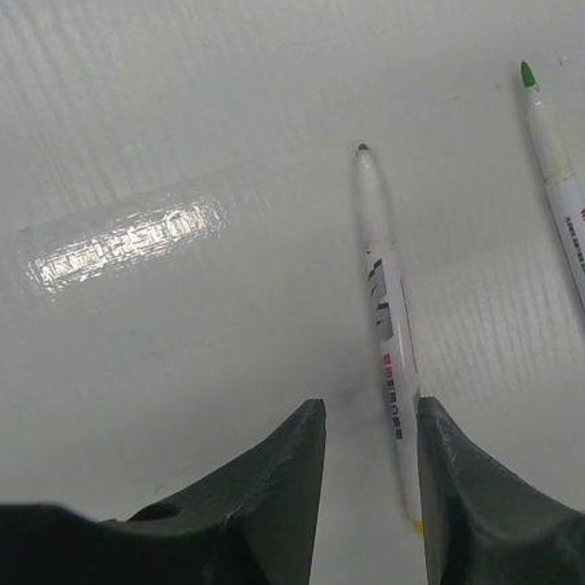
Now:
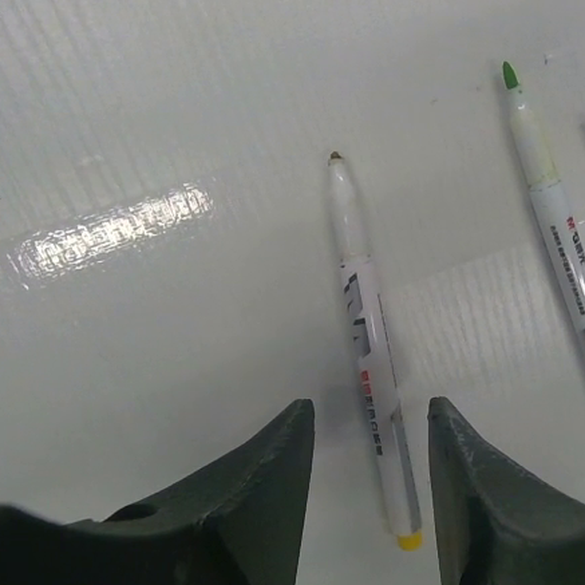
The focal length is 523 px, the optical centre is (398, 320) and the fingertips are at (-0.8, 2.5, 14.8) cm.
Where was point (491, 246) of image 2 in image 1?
[509, 239]
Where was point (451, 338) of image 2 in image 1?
[469, 326]
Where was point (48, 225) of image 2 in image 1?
[90, 208]
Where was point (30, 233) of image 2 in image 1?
[72, 216]
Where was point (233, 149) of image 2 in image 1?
[266, 140]
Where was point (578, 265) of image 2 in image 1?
out of view
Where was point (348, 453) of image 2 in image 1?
[368, 437]
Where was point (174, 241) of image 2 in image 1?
[209, 226]
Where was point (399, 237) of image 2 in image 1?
[421, 226]
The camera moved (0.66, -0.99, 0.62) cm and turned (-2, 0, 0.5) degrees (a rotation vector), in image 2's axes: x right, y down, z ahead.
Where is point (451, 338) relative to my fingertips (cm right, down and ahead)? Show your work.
Same point in image 1: (469, 326)
Lens distortion: small
Corrected for the turn = (469, 326) rotated by (2, 0, -0.5) degrees = (469, 307)
Disparity in y = 307 - 338 = -31 px
Pixels from centre = 307 - 320 = -13 px
Depth = (focal length * move down - pixels from centre * move ahead) / disparity = (523 * (-0.99) - (-13) * 0.62) / (-31) = (-517.77 - (-8.06)) / (-31) = -509.71 / (-31) = 16.4 cm
Right of the camera = (x - centre x) * depth / focal length = (451 - 398) * 16.4 / 523 = 1.7 cm
Down from the camera = (y - centre y) * depth / focal length = (338 - 320) * 16.4 / 523 = 0.6 cm
From the fingertips = (right, down, depth) - fingertips = (1.7, 0.6, 16.4) - (-0.8, 2.5, 14.8) = (2.5, -1.9, 1.6) cm
Between the fingers? no
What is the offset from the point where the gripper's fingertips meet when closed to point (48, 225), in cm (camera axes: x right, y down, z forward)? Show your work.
Same point in image 1: (90, 208)
Lens distortion: small
Corrected for the turn = (90, 208) rotated by (2, 0, -0.5) degrees = (86, 191)
Disparity in x = 86 - 48 = 38 px
Pixels from centre = 86 - 398 = -312 px
Depth = (focal length * move right - pixels from centre * move ahead) / disparity = (523 * 0.66 - (-312) * 0.62) / 38 = (345.18 - (-193.44)) / 38 = 538.62 / 38 = 14.2 cm
Right of the camera ≈ -9.7 cm
Down from the camera ≈ -2.6 cm
From the fingertips = (right, down, depth) - fingertips = (-9.7, -2.6, 14.2) - (-0.8, 2.5, 14.8) = (-8.9, -5.1, -0.6) cm
Between the fingers? no
